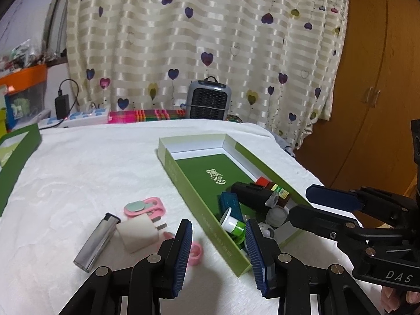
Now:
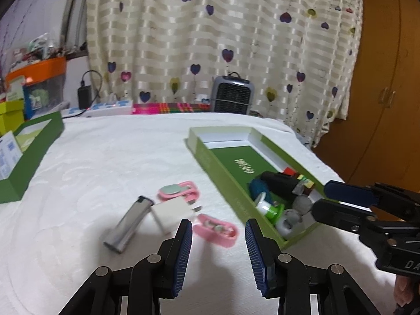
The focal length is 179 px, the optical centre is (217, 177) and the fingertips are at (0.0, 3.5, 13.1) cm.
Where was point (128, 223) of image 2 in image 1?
[95, 241]
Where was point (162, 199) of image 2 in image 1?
[128, 216]
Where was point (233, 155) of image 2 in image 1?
[205, 164]
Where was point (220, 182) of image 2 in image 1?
[187, 195]
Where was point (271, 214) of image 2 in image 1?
[239, 231]
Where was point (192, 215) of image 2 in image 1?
[157, 233]
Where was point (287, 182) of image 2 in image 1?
[259, 194]
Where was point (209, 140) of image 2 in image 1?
[181, 150]
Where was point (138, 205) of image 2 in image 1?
[104, 223]
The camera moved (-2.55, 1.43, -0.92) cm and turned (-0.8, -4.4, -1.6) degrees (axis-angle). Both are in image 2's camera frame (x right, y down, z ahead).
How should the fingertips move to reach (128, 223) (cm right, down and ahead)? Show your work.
In image 1: (95, 241)
Lens distortion: too large to triangulate
Estimated depth ≈ 17.0 cm
Right of the camera ≈ -9.5 cm
Down from the camera ≈ 4.9 cm
From the fingertips = (right, down, depth) − fingertips = (-9.5, 4.9, 17.0) − (0.0, 3.5, 13.1) = (-9.5, 1.4, 3.9) cm
Would closing now pinch that exact spot? no
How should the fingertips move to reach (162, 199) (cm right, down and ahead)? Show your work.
In image 1: (128, 216)
Lens distortion: too large to triangulate
Estimated depth ≈ 20.3 cm
Right of the camera ≈ -6.4 cm
Down from the camera ≈ 2.5 cm
From the fingertips = (right, down, depth) − fingertips = (-6.4, 2.5, 20.3) − (0.0, 3.5, 13.1) = (-6.4, -1.0, 7.2) cm
Would closing now pinch that exact spot? no
